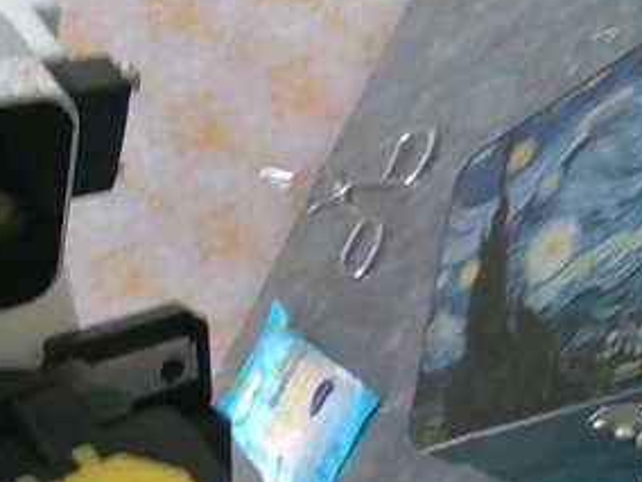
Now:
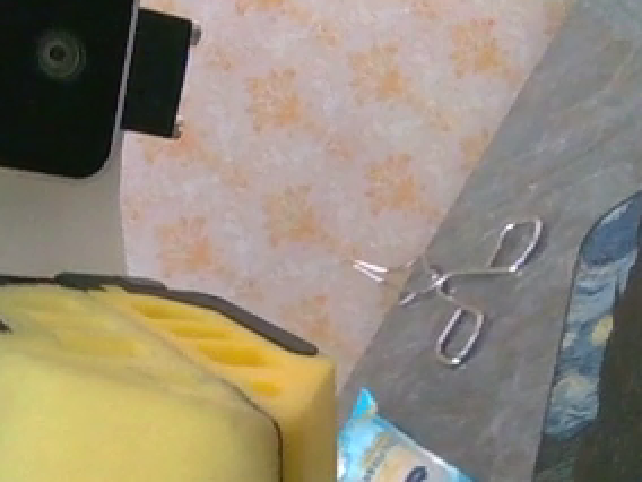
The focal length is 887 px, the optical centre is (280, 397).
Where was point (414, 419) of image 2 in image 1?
[323, 331]
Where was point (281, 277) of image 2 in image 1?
[190, 187]
